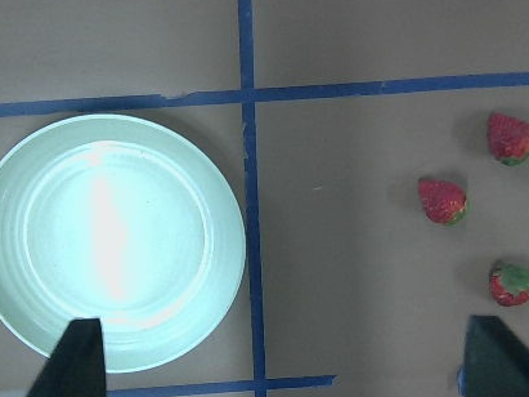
How long is a straight line from the fingertips to the strawberry at (x=510, y=137), in inches?
=> Distance from the claw tips to the strawberry at (x=510, y=137) is estimated at 13.2 inches.
